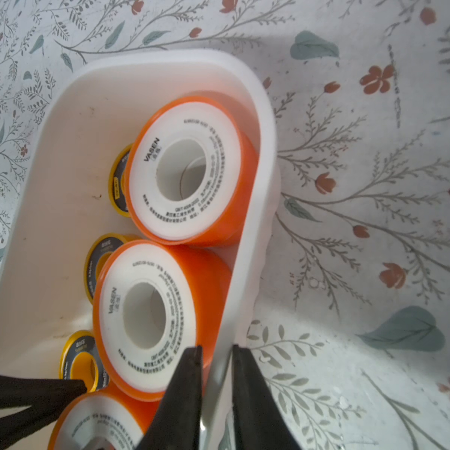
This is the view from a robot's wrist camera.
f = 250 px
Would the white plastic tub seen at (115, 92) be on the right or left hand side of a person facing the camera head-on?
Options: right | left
right
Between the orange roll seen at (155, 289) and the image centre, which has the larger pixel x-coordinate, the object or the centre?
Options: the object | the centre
the centre
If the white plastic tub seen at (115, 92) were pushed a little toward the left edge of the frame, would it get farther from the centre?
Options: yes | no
yes
